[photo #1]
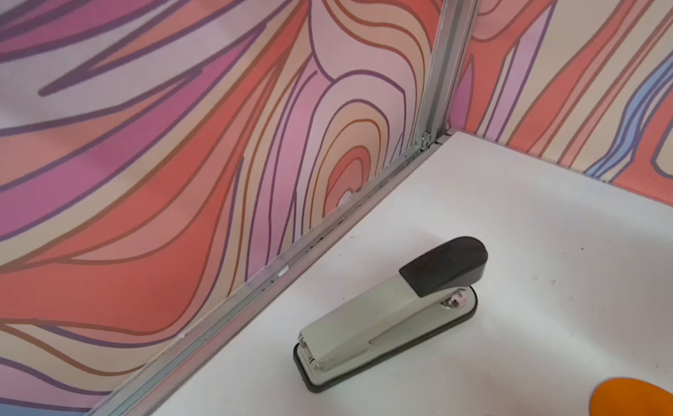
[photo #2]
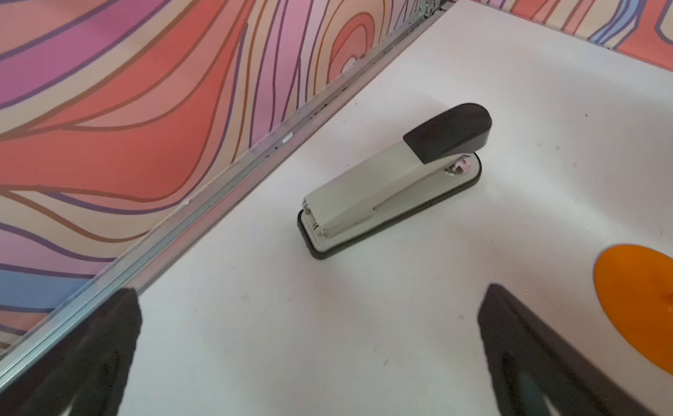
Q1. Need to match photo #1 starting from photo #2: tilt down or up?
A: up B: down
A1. A: up

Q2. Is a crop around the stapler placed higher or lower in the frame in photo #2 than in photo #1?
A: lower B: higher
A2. B: higher

